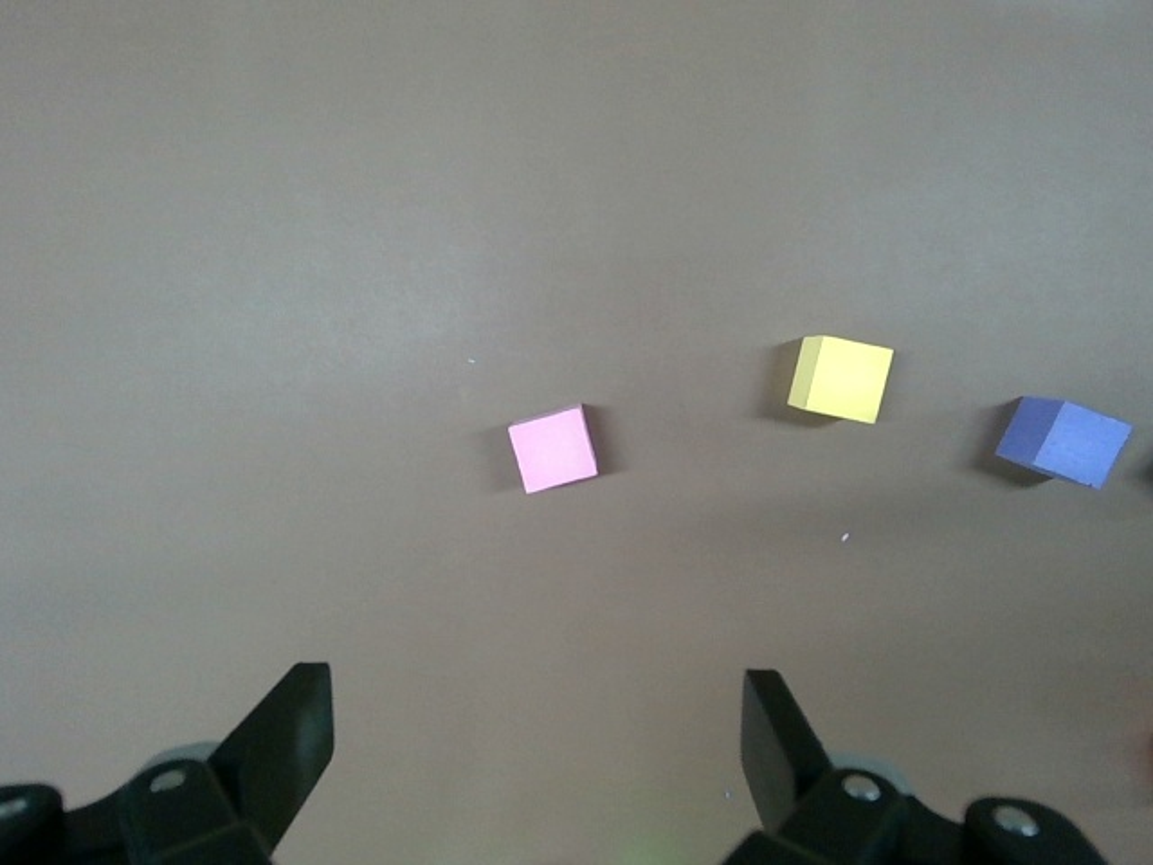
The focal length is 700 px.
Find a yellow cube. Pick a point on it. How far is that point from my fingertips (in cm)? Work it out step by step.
Where the fingertips would meet: pixel (538, 704), depth ~ 16.4 cm
Yellow cube: pixel (845, 379), depth ~ 57.6 cm
Ahead = object depth - fingertip depth = 57.6 - 16.4 = 41.2 cm
Right of the fingertips ~ 22.8 cm
Down from the fingertips ~ -11.3 cm
Distance = sqrt(ahead**2 + right**2 + down**2) = sqrt(41.2**2 + 22.8**2 + (-11.3)**2) = 48.4 cm
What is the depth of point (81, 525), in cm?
66.3
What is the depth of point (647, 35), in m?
0.60
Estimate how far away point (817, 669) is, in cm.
67.0
